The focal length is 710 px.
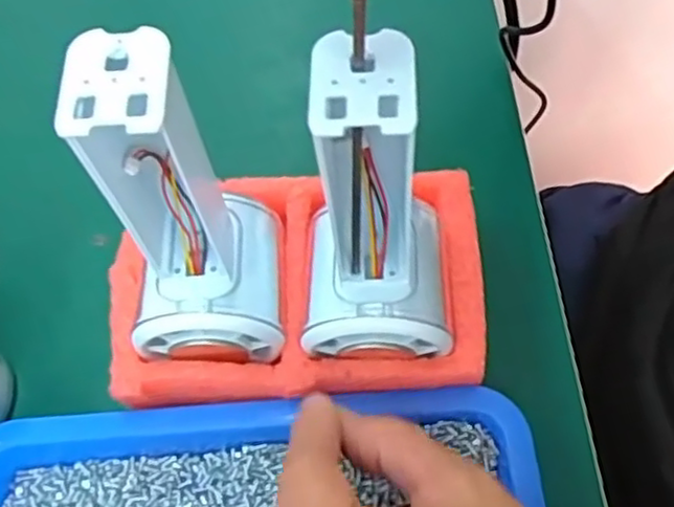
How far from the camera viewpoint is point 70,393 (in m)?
0.311

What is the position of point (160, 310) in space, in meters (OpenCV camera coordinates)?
(-0.062, 0.020, 0.251)

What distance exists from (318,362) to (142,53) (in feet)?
0.438

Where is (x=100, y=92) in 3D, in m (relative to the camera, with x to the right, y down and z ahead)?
(-0.058, -0.039, 0.174)

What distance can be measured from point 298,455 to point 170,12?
0.319m

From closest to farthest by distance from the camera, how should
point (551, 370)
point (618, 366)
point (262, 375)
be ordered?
point (262, 375) → point (551, 370) → point (618, 366)

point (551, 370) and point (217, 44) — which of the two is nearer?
point (551, 370)

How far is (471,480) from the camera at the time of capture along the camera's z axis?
200 mm

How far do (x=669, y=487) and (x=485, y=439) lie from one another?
129 millimetres

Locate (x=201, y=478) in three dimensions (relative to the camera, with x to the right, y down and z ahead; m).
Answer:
(-0.054, 0.089, 0.282)

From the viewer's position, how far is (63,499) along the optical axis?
27.6 centimetres

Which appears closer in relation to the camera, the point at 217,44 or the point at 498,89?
the point at 498,89

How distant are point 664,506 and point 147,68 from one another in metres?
0.314

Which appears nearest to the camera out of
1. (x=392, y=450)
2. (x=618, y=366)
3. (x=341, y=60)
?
(x=341, y=60)

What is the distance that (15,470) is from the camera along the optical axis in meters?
0.278

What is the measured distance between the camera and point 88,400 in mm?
309

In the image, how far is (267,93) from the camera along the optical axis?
0.391 meters

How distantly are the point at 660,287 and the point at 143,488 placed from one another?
276 mm

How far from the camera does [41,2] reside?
420 millimetres

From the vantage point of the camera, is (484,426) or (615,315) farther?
(615,315)

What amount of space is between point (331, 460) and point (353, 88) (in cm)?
10.1

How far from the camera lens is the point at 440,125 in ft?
0.992

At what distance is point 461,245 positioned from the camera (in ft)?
0.941
